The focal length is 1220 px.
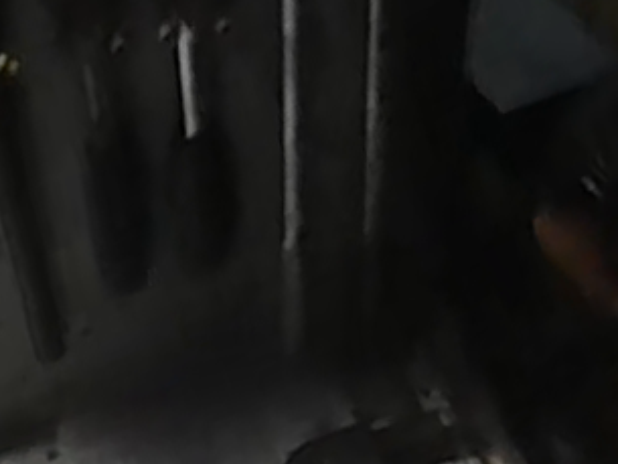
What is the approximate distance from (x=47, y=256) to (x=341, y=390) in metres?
0.21

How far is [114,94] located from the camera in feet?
1.91

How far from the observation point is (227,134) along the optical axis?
0.64 m

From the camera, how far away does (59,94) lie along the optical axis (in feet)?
1.88

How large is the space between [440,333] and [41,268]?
0.930ft

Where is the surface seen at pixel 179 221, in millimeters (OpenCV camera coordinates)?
(-70, -5, 663)

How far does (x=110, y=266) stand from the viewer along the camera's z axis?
0.67 meters

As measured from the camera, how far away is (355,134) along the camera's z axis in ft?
2.17

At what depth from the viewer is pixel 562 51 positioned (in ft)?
5.34

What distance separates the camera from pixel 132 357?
2.481 feet

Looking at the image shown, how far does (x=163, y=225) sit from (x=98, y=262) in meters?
0.04

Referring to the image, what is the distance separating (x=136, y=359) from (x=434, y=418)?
18.7cm

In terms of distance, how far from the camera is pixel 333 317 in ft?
2.44

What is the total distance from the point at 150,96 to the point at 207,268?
0.14 meters

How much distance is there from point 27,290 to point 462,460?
0.921 ft

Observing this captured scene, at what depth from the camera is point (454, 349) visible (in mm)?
813

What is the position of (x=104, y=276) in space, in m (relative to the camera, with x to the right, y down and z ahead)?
(-0.112, 0.025, 0.671)

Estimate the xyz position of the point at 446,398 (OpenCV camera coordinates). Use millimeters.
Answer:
(88, 106, 776)
